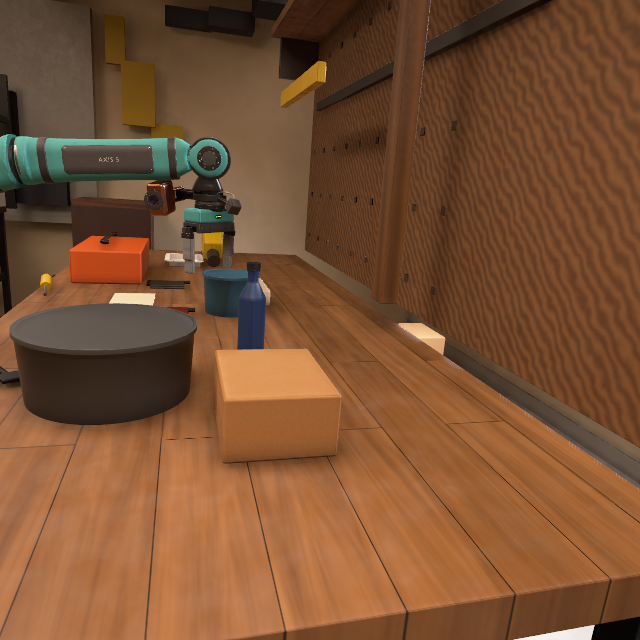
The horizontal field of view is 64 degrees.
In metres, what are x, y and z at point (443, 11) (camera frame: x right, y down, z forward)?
(0.339, -0.846, 1.406)

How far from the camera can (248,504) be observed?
2.099 ft

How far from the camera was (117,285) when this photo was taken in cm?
182.9

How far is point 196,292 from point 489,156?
107.1cm

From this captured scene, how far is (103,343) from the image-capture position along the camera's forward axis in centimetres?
80.4

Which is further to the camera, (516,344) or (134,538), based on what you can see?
(516,344)

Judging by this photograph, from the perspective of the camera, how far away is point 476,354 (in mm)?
3764

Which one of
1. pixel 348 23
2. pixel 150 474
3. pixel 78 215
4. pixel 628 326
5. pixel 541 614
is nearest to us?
pixel 541 614

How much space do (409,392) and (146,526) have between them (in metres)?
0.597

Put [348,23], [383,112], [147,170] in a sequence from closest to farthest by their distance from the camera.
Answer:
[147,170]
[383,112]
[348,23]

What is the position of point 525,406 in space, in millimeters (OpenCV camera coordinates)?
(1284, 540, 3203)

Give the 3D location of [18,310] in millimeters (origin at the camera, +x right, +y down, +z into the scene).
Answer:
(-836, -26, 1422)

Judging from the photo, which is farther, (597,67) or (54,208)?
(54,208)

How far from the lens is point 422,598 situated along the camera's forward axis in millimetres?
511

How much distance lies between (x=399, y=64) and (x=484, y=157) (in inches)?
12.21

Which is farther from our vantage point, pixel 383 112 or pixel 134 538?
pixel 383 112

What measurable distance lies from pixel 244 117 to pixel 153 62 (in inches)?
29.71

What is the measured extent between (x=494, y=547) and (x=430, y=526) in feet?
0.246

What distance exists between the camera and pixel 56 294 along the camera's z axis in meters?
1.634

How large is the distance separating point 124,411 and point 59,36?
3.680 metres

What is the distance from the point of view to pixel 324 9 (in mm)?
2178

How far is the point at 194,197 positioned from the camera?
1.074m

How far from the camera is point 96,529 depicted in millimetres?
575
